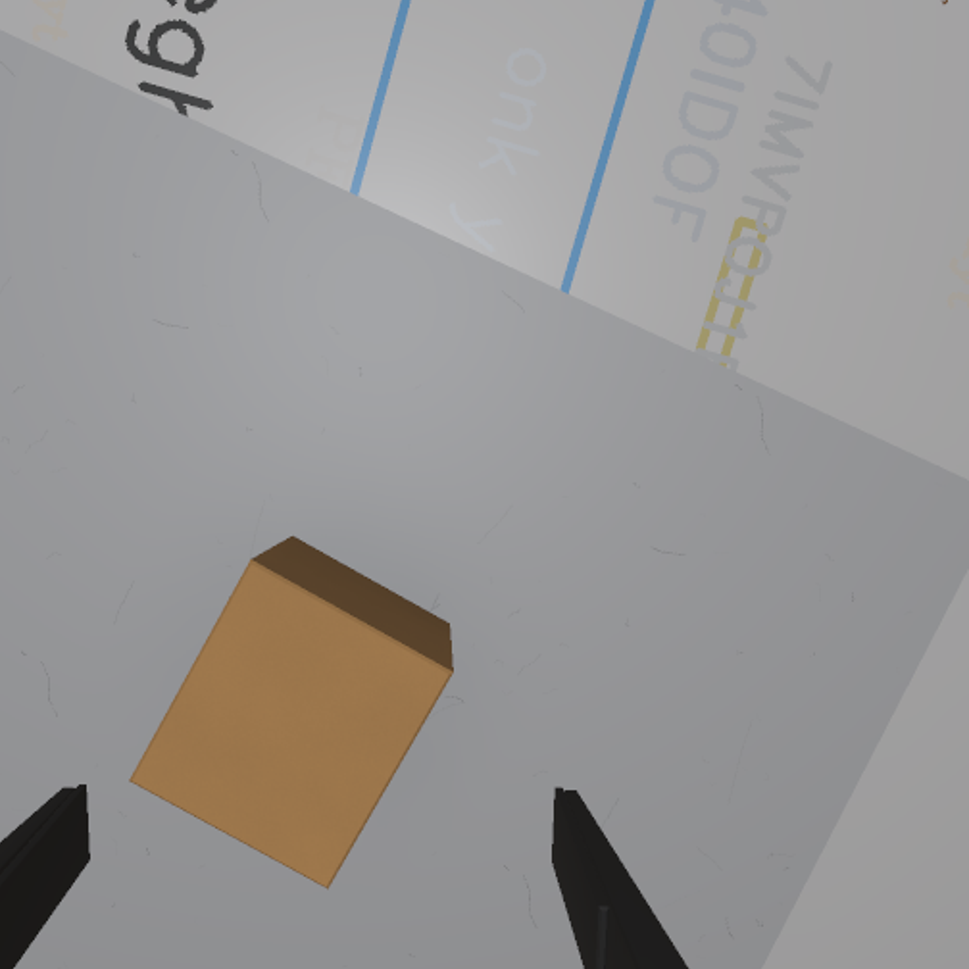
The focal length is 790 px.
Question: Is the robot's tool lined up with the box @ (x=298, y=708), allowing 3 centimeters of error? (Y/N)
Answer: Y

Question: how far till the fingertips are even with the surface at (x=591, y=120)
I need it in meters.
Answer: around 0.097 meters

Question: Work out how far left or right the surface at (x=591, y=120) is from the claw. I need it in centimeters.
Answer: 7.2 centimeters to the right

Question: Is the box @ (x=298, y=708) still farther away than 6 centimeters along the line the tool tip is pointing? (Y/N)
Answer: N

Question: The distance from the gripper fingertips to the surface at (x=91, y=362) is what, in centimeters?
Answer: around 15.8 centimeters

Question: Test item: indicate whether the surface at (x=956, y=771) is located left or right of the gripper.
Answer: right

